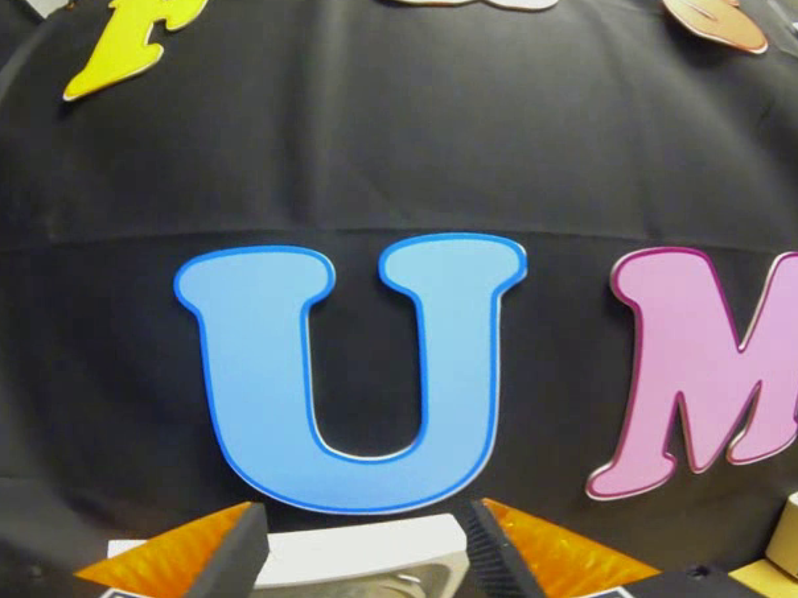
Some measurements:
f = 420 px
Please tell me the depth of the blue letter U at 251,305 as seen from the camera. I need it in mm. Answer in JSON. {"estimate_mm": 396}
